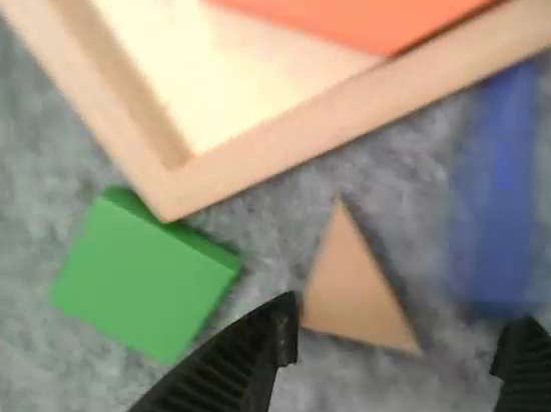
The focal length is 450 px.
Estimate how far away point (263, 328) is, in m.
0.111
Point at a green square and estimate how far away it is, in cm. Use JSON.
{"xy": [143, 278], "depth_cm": 11.6}
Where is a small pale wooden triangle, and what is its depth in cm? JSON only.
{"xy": [351, 302], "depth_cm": 11.9}
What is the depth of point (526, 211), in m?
0.111
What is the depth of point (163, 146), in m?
0.102
